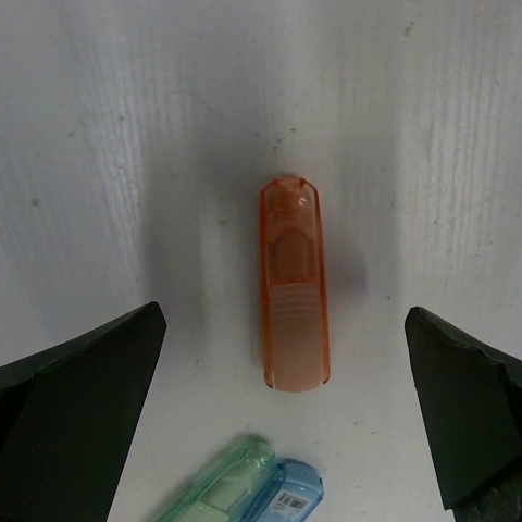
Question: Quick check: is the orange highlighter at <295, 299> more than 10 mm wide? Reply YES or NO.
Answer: YES

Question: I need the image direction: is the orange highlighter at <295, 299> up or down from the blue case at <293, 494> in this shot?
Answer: up

